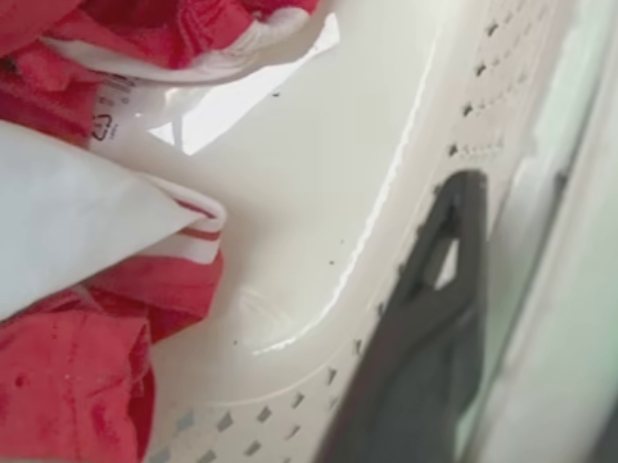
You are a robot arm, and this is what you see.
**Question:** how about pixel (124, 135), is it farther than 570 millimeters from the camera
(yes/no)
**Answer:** no

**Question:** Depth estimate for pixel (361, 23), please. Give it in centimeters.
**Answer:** approx. 25.0 centimeters

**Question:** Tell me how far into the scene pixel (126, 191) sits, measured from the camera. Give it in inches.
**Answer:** approx. 8.3 inches

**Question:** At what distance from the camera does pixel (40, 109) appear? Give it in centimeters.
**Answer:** approx. 25.4 centimeters

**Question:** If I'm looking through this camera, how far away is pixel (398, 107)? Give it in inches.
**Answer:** approx. 10.1 inches

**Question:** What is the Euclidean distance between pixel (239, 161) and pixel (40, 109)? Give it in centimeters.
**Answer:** approx. 6.0 centimeters

